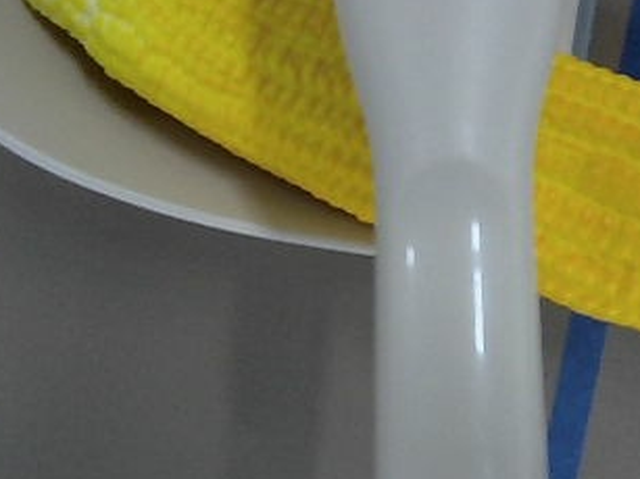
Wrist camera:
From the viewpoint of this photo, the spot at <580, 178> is 19 cm away.
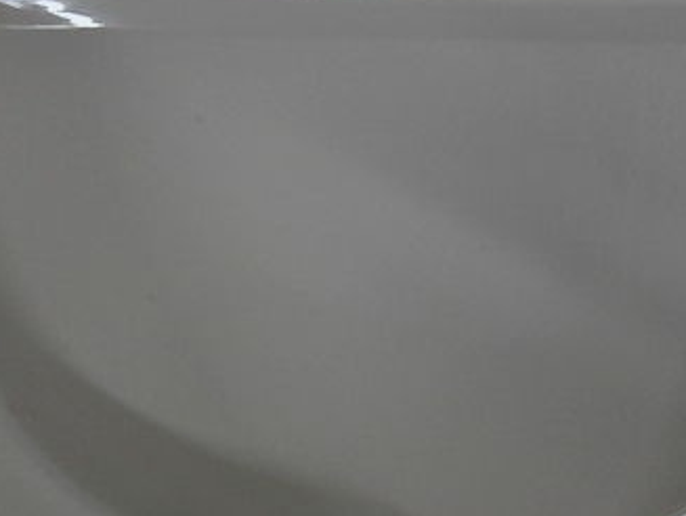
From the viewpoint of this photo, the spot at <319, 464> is 21 cm away.
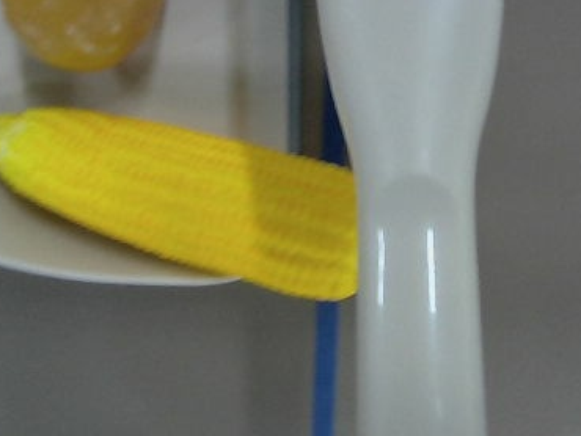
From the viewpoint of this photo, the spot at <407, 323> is 13 cm away.
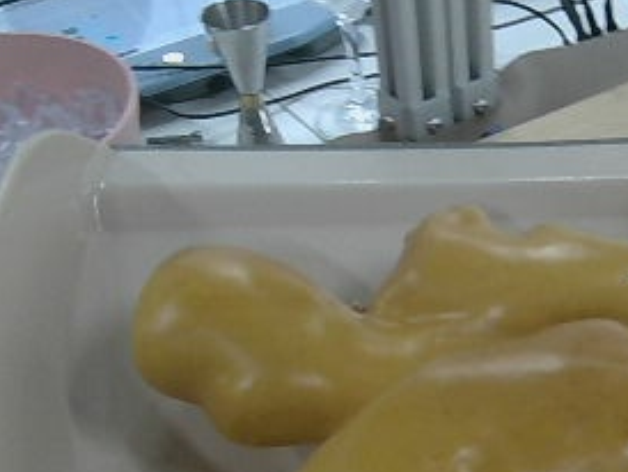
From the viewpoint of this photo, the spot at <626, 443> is 16 cm away.
